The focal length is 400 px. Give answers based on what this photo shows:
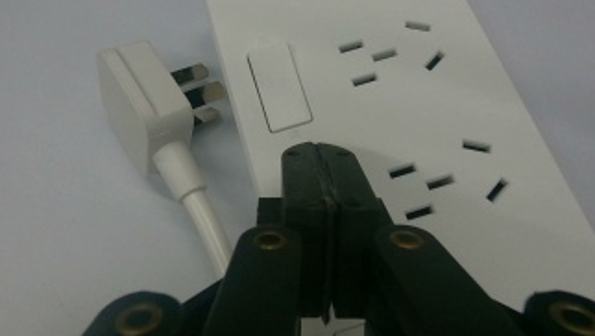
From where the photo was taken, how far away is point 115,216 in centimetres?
14.1

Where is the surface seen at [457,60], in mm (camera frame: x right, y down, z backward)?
(50, -34, -126)

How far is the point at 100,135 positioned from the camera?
15.0 centimetres

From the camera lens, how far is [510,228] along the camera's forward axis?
0.362 ft

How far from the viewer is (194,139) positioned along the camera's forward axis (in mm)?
148

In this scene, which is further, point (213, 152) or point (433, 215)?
point (213, 152)

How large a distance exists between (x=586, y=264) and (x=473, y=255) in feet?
0.093

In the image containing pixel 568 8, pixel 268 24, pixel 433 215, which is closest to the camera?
pixel 433 215

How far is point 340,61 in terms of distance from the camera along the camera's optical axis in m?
0.127

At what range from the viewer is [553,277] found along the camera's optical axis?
10.7 centimetres

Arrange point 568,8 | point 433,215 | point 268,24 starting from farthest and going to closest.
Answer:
point 568,8, point 268,24, point 433,215

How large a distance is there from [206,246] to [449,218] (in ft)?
0.229

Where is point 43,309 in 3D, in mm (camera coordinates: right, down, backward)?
(-85, 47, -132)

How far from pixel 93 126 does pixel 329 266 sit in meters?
0.117

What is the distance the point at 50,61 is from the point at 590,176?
20.8 cm

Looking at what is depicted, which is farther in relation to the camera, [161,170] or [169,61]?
[169,61]

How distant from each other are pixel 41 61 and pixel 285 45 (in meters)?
0.107

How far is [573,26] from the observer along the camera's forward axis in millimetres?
156

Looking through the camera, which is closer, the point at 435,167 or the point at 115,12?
the point at 435,167

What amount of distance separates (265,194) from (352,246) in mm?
37

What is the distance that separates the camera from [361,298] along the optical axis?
0.077 m

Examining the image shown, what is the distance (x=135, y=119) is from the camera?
116 millimetres

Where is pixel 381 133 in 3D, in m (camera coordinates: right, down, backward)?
(0.025, -0.010, -0.119)
